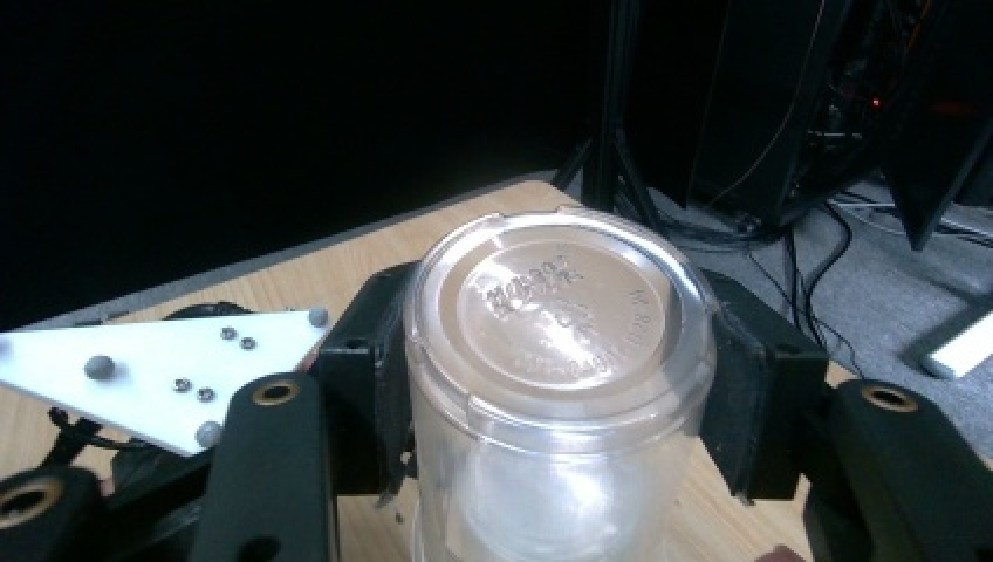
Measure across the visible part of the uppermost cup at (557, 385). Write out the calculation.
True size ~ 4.8 cm
Edge pixels: (411, 385), (710, 385)
Size in the image = 710 - 411 = 299 px
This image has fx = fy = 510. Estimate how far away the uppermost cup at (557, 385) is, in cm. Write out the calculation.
Distance from the camera = focal length * true size / size in the image = 510 * 4.8 / 299 = 8.2 cm
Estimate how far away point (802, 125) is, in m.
1.299
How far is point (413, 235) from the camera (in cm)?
56.2
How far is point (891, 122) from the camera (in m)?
1.615
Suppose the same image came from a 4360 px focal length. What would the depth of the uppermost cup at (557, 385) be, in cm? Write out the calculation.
Distance from the camera = focal length * true size / size in the image = 4360 * 4.8 / 299 = 70.0 cm
